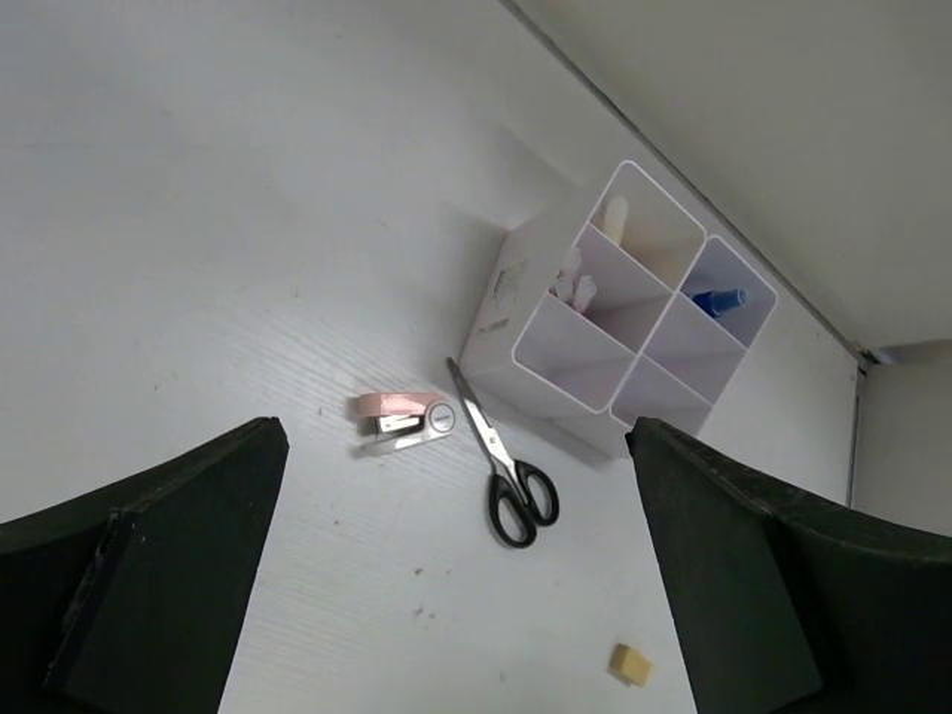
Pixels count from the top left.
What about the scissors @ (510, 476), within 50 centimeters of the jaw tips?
yes
